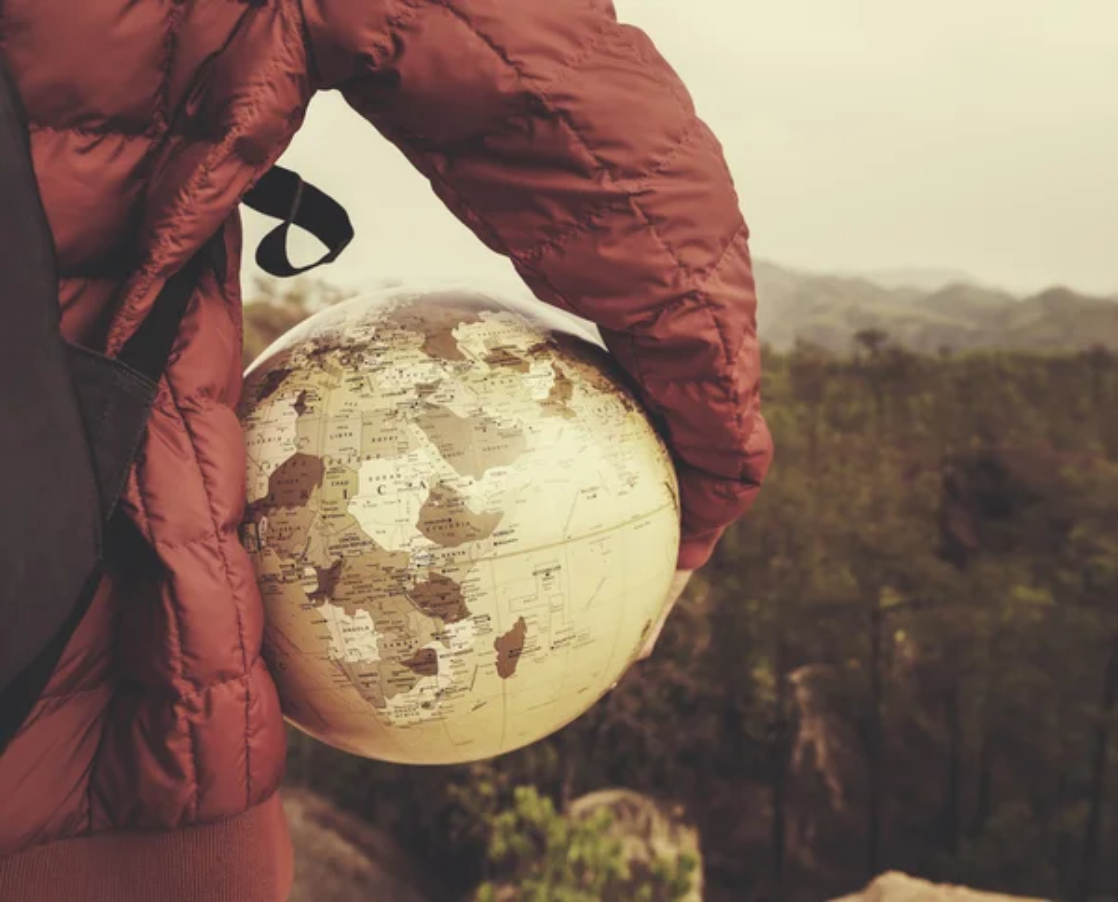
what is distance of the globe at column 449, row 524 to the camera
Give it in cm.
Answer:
95.2 centimeters
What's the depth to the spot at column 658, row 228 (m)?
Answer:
0.903 meters
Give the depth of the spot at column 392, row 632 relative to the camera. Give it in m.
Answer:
0.959 meters
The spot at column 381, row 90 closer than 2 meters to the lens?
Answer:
yes
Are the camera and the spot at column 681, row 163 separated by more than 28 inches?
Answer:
yes
